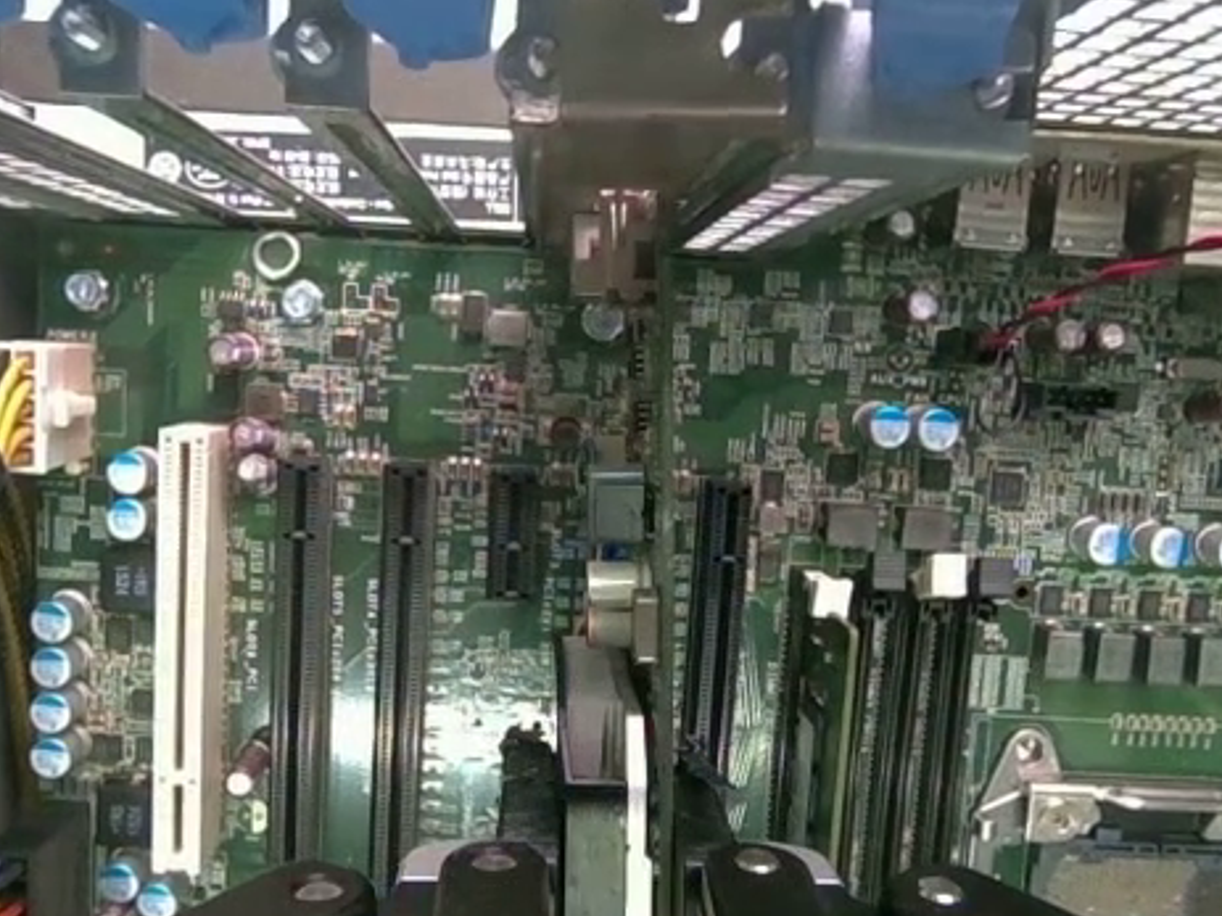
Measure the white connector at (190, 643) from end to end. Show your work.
Actual size ~ 8.7 cm
Edges: (187, 872), (194, 423)
Apparent size = sqrt((194 - 187)**2 + (872 - 423)**2) = 449 px
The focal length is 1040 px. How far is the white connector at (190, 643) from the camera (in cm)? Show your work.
Depth = focal length * actual size / apparent size = 1040 * 8.7 / 449 = 20.2 cm
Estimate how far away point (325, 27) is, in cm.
9.1
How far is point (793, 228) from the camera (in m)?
0.154
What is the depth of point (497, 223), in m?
0.182
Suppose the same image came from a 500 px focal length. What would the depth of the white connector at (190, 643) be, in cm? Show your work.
Depth = focal length * actual size / apparent size = 500 * 8.7 / 449 = 9.7 cm
